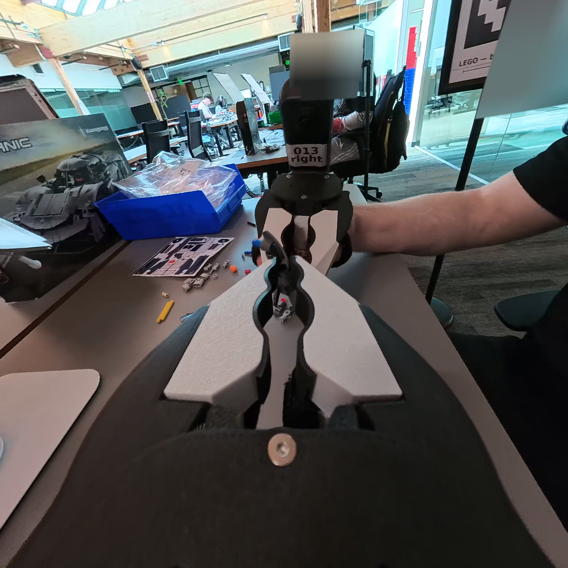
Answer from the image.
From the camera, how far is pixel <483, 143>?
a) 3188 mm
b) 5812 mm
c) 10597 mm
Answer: a
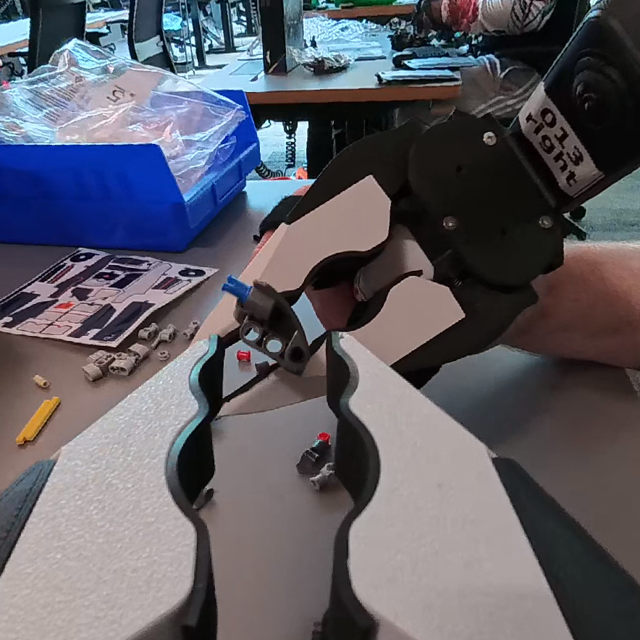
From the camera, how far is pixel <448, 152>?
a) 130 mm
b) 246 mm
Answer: b
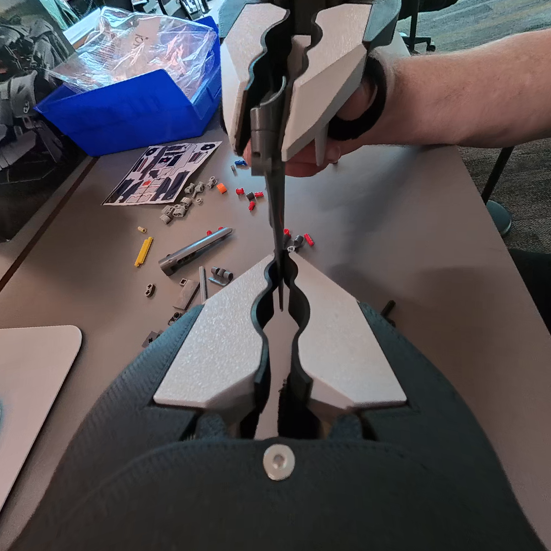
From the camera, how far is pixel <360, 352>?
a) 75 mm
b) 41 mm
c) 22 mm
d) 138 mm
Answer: a
